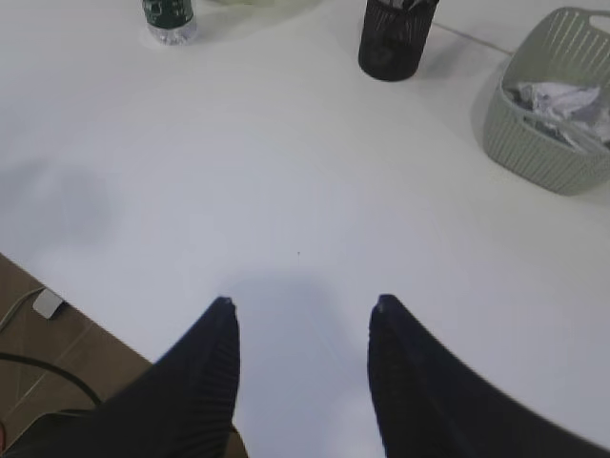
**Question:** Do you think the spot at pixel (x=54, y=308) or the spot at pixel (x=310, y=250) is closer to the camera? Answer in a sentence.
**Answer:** In the depth comparison of the spot at pixel (x=54, y=308) and the spot at pixel (x=310, y=250), the closer one is the spot at pixel (x=310, y=250).

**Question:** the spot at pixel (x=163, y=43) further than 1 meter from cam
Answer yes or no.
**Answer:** No

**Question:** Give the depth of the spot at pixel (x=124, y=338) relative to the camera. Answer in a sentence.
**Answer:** The camera is separated from the spot at pixel (x=124, y=338) by 0.406 meters.

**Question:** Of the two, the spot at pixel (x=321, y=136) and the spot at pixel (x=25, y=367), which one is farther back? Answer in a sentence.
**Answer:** For the spot at pixel (x=321, y=136) versus the spot at pixel (x=25, y=367), the deeper object is the spot at pixel (x=25, y=367).

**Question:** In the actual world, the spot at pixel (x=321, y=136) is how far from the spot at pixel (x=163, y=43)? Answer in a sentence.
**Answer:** As the crow flies, the spot at pixel (x=321, y=136) to the spot at pixel (x=163, y=43) is 0.259 meters.

